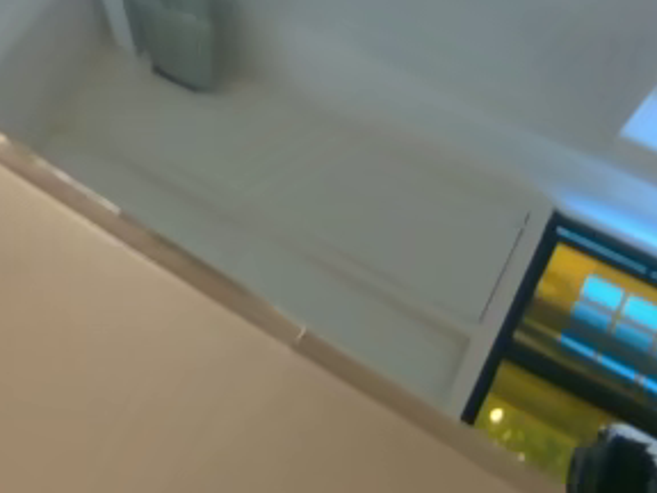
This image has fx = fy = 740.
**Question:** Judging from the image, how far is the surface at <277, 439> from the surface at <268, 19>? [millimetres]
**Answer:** Best guess: 1991 mm.

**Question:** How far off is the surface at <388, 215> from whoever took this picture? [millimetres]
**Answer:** Looks like 2576 mm.

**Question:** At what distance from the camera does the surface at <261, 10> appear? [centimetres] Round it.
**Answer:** Depth: 257 cm.

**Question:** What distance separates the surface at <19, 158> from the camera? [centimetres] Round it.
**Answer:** Close to 91 cm.

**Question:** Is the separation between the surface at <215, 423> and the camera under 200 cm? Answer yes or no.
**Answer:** Yes

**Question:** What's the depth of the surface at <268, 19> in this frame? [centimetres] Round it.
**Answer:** Close to 255 cm.

